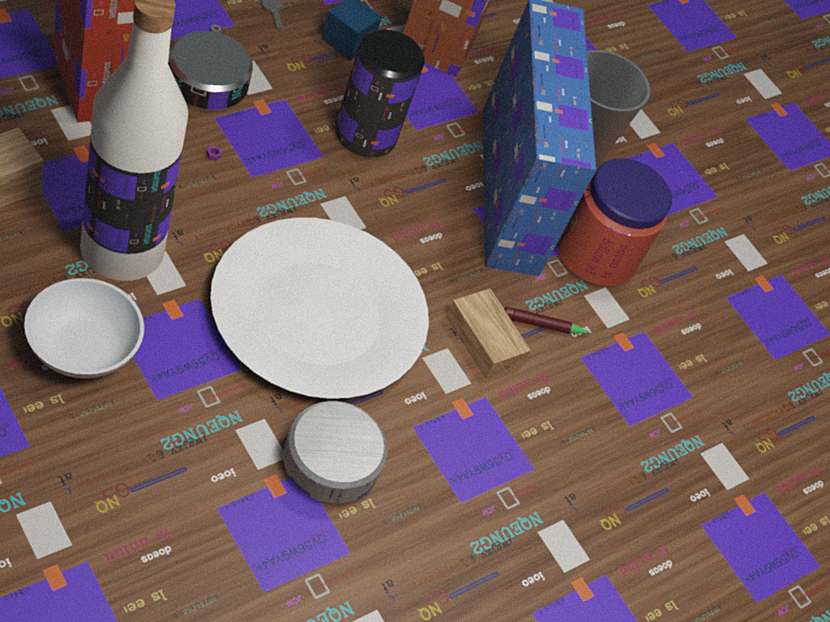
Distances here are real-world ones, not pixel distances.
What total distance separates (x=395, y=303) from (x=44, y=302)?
1.048ft

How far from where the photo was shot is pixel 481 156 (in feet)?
4.76

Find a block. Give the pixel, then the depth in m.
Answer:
(349, 26), 1.456 m

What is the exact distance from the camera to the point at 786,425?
52.84 inches

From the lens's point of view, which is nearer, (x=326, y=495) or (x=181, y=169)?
(x=326, y=495)

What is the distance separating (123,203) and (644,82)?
56.7 cm

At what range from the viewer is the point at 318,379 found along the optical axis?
1.22 m

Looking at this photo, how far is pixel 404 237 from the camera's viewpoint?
136.0cm

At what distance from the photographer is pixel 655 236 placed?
1.34 meters

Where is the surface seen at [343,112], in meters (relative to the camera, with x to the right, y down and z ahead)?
(-0.072, -0.199, 1.384)

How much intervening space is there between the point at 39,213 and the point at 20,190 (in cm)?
2.6

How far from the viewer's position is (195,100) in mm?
1377

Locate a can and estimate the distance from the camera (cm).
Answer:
[211,70], 137.8 cm

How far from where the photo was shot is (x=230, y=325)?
1230mm

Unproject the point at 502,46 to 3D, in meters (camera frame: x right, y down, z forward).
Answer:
(0.099, -0.300, 1.561)

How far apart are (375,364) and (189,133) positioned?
0.32 meters

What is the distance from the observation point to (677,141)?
1.54 meters

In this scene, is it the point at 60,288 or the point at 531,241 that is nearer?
the point at 60,288

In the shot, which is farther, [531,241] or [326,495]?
[531,241]
